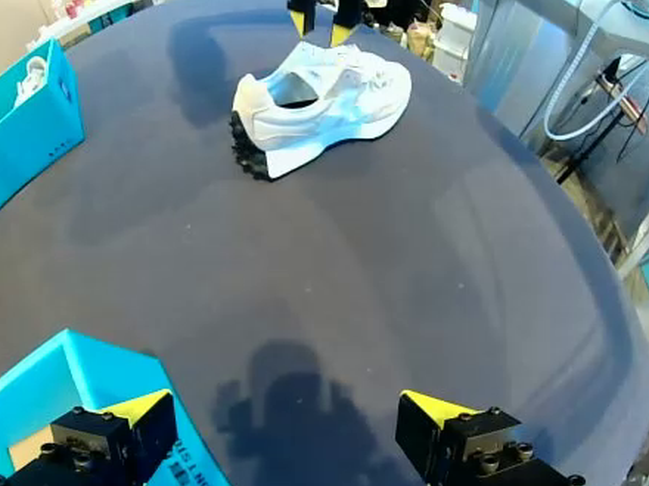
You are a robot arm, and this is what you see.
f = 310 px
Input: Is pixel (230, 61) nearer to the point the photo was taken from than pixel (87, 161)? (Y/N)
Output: N
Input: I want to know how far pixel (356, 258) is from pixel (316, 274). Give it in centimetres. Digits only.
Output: 4.7
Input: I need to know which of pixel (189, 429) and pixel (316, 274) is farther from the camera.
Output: pixel (316, 274)
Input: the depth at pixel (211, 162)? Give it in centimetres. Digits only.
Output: 37.9
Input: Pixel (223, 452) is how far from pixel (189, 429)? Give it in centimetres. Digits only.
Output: 4.1
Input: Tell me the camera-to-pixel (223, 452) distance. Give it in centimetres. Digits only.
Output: 23.2
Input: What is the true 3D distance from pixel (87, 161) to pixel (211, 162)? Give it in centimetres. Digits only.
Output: 22.5
